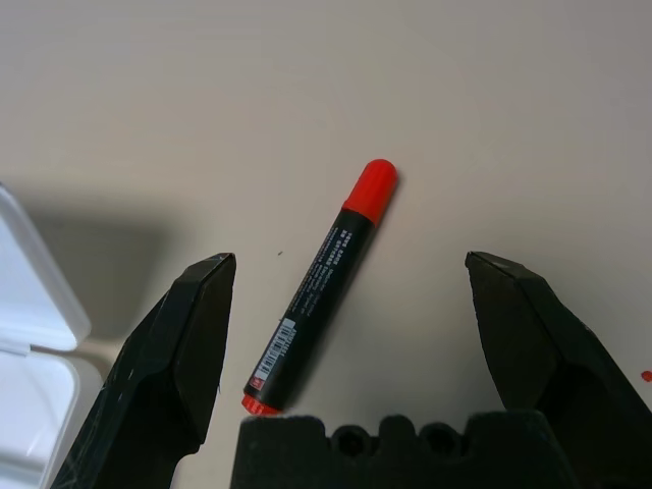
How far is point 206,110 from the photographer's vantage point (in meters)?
0.23

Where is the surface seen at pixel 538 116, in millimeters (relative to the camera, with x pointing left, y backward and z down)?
(-109, -198, -64)

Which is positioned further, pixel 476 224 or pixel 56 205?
pixel 56 205

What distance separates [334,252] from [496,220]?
75 millimetres

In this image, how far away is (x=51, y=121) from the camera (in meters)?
0.24

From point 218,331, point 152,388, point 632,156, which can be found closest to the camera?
point 152,388

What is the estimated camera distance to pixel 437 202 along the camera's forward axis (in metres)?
0.19

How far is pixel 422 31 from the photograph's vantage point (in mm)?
230

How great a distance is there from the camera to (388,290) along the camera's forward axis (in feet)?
0.57

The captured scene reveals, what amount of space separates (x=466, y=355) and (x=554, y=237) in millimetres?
66

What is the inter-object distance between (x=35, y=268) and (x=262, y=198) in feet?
0.33

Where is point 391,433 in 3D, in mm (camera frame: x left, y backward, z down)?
(-11, -62, 29)

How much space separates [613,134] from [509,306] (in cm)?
14.8

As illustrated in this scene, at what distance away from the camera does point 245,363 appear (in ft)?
0.56

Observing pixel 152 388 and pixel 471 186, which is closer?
pixel 152 388

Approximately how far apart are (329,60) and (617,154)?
6.09 inches

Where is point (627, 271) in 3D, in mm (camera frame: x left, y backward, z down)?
(-127, -164, 11)

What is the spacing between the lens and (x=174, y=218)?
0.668 ft

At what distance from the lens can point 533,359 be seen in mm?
84

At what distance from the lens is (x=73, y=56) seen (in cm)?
26.2

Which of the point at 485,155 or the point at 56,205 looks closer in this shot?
the point at 485,155

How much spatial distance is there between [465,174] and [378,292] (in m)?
0.07

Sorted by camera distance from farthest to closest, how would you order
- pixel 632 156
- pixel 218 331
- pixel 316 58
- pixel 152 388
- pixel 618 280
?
pixel 316 58 > pixel 632 156 > pixel 618 280 > pixel 218 331 > pixel 152 388
